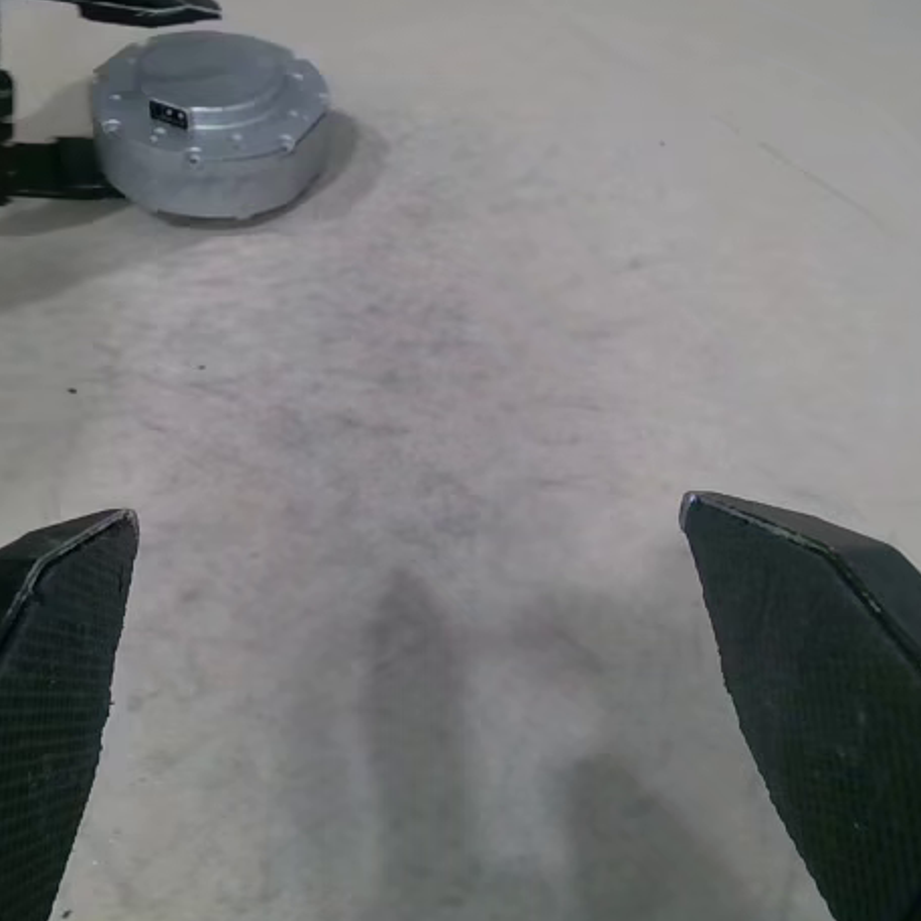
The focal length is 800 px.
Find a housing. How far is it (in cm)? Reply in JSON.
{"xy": [209, 126], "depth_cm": 28.9}
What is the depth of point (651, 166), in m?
0.324
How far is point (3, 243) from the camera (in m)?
0.316
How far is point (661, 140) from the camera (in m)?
0.337
